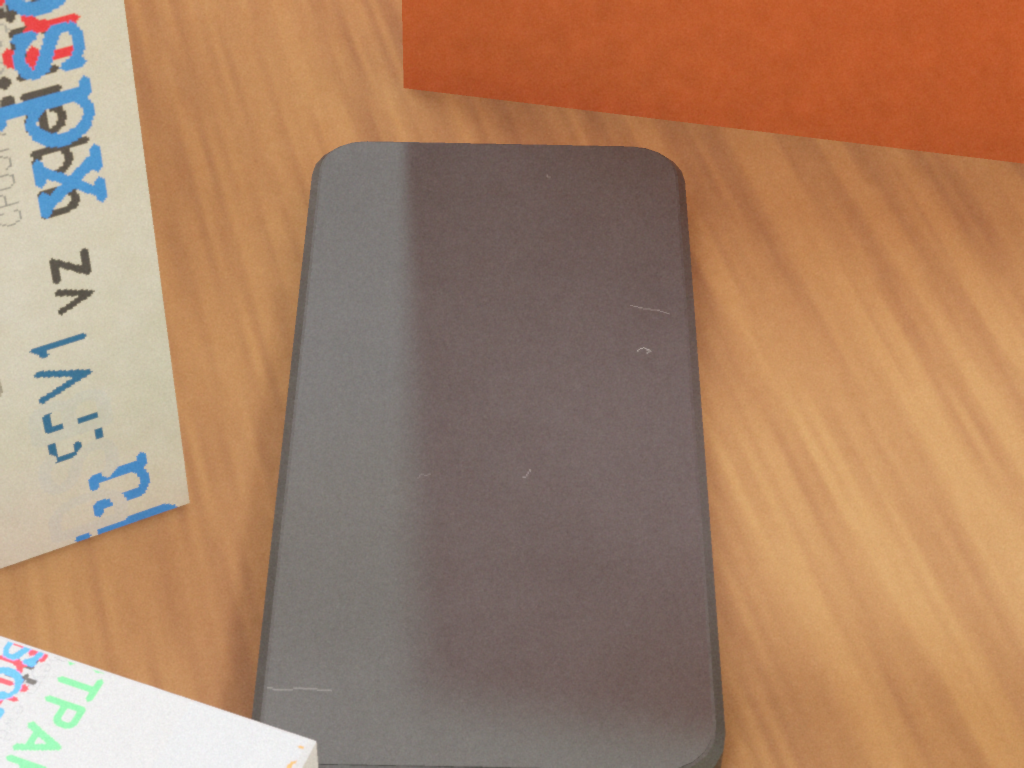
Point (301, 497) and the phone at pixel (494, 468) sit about 3.2 centimetres from each other.
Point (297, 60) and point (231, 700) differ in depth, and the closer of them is point (231, 700).
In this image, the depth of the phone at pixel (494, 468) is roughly 35.4 centimetres.
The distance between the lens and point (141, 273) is 31.9 centimetres.
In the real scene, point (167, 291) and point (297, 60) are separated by 7.1 centimetres, point to point.
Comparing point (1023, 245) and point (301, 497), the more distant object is point (1023, 245).
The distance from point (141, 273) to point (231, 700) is 6.6 centimetres.
